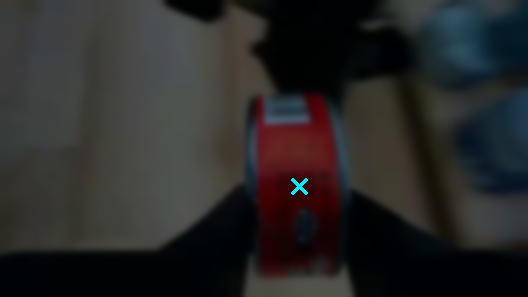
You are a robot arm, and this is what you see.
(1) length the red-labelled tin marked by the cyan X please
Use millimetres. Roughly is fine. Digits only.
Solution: 64
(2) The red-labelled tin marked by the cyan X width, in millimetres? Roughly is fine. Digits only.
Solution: 31
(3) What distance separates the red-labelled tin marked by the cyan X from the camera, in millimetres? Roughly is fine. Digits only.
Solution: 81
